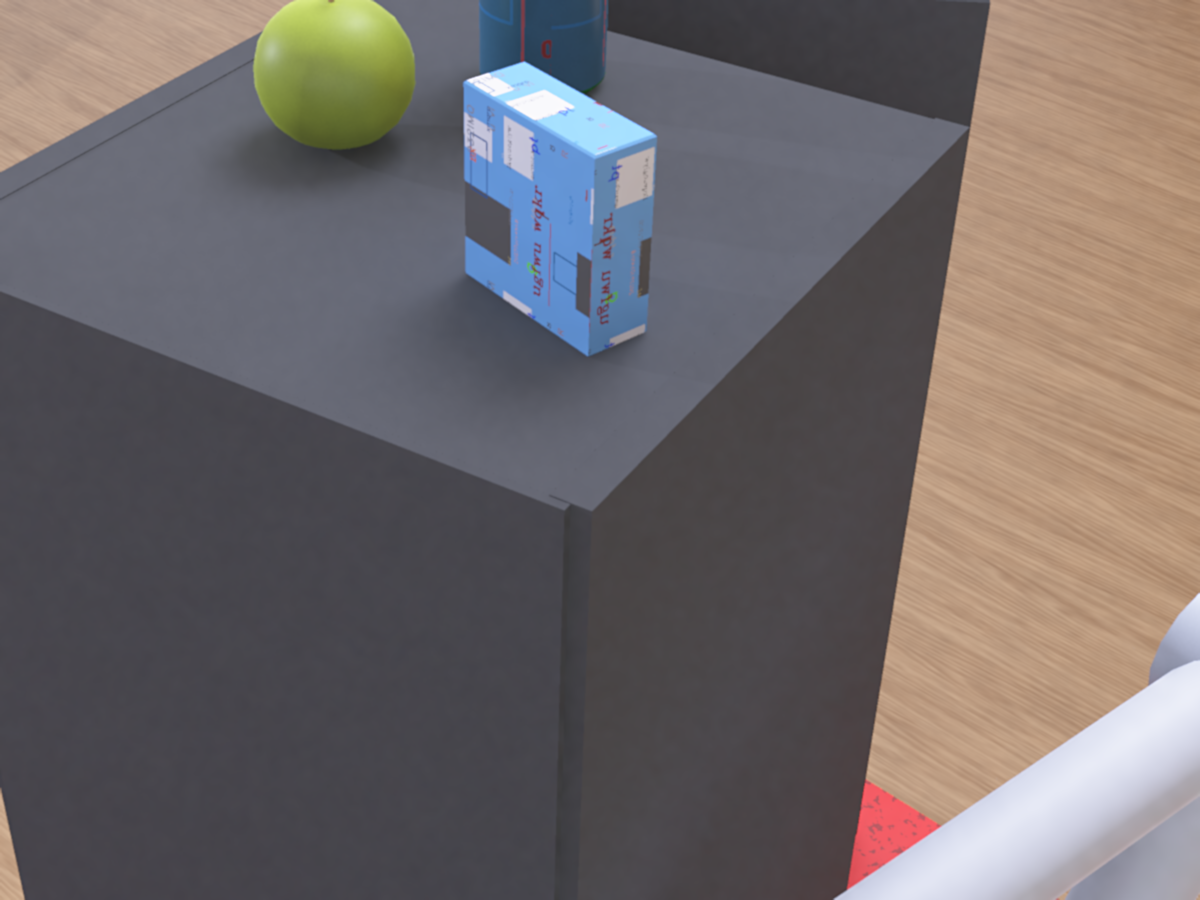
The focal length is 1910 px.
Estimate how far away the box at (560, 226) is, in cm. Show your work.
True size ≈ 8.4 cm
Edges: (560, 82), (560, 336)
Size in the image = 336 - 82 = 254 px
Depth = focal length × true size / size in the image = 1910 × 8.4 / 254 = 63.2 cm
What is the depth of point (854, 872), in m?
1.202
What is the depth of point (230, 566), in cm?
67.0
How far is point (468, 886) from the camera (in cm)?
69.4
